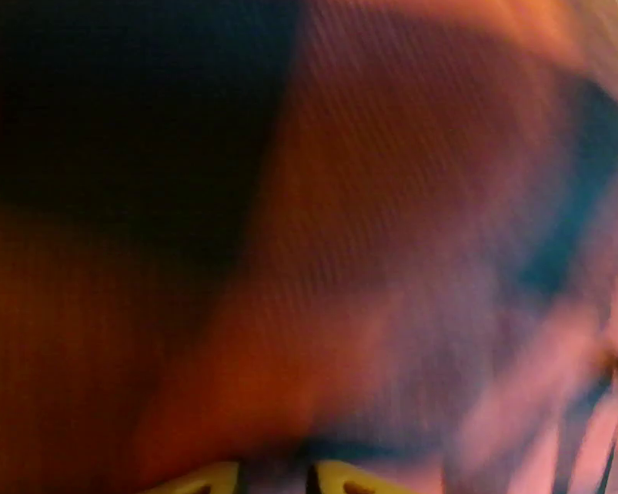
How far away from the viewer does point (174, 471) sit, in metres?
0.084 metres, roughly.
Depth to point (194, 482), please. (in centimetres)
The camera is 7.7 centimetres from point (194, 482).
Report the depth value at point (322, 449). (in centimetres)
Maybe 10.3 centimetres.
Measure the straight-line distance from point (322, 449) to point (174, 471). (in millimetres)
The distance is about 32 millimetres.
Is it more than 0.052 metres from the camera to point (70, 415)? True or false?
true
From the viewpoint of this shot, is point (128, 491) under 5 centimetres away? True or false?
false
